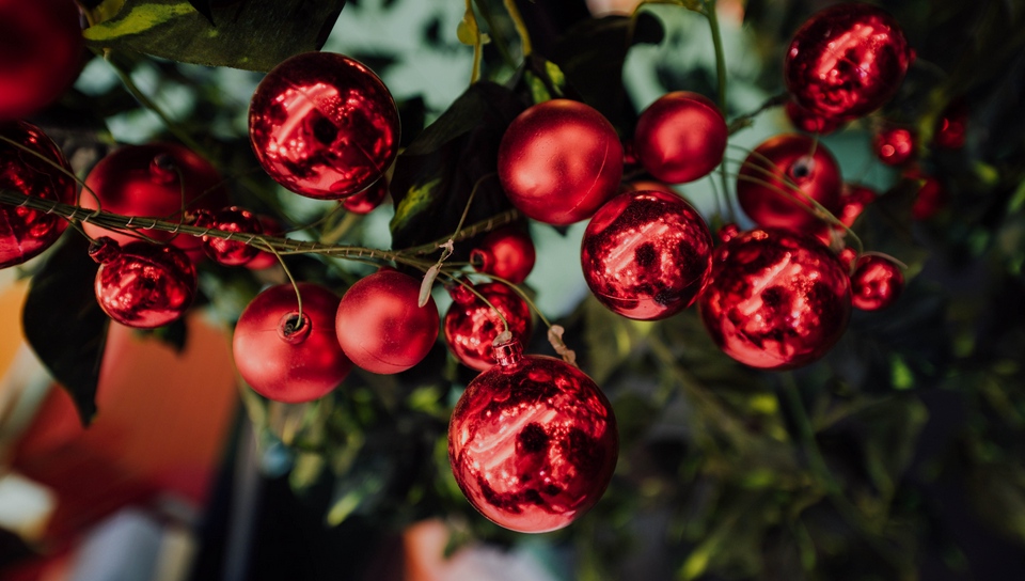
Question: How far apart are the large red bauble at (532, 441) and the point at (554, 171) in real space, point to point?
(a) 4.2 in
(b) 11.3 in
(c) 6.9 in
Answer: (a) 4.2 in

Question: What's the distance from my viewpoint to the large red bauble at (532, 441)?
(a) 6.6 in
(b) 9.6 in
(c) 4.4 in
Answer: (b) 9.6 in

Question: how far apart the point at (437, 194) and the point at (297, 96)
(a) 3.1 in
(b) 2.1 in
Answer: (a) 3.1 in

Question: Say which is more distant from the camera: the point at (297, 96) or the point at (158, 309).
(a) the point at (158, 309)
(b) the point at (297, 96)
Answer: (a) the point at (158, 309)

Question: What is the distance between the camera and the point at (554, 171)?
(a) 32.1 in
(b) 11.0 in
(c) 15.7 in
(d) 22.4 in
Answer: (b) 11.0 in

